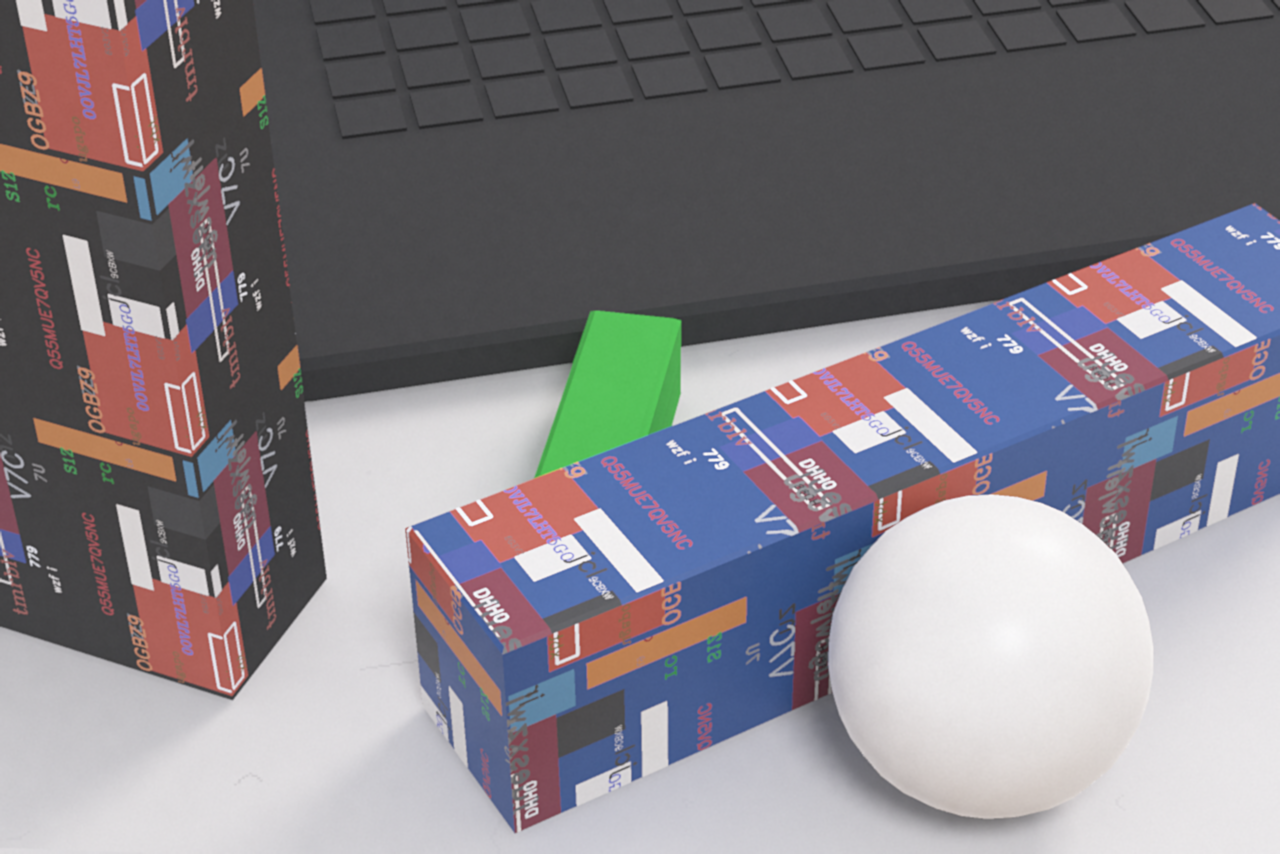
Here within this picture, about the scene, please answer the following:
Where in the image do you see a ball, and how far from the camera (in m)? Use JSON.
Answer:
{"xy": [990, 656], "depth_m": 0.402}

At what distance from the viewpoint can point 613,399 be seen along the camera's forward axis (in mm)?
497

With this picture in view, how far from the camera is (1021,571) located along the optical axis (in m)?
0.41

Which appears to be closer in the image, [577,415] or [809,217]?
[577,415]

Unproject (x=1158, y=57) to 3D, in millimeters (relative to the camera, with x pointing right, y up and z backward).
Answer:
(132, 94, -620)

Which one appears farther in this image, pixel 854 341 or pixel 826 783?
pixel 854 341

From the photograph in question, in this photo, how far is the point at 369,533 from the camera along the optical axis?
0.50 meters

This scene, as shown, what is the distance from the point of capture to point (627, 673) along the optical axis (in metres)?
0.43

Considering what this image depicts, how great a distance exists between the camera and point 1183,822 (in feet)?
1.43

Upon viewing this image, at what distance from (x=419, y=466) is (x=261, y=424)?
7.5cm

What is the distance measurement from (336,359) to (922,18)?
19.8cm

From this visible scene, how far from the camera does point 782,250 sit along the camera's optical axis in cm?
55.6

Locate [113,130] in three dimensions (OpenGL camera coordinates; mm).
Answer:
(-83, 47, -384)

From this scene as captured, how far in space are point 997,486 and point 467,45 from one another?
23.6 cm

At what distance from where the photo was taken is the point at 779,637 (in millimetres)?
444

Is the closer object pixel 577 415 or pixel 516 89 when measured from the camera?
pixel 577 415

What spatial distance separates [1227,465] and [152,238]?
22.2 cm

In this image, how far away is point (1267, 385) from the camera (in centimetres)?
48.1
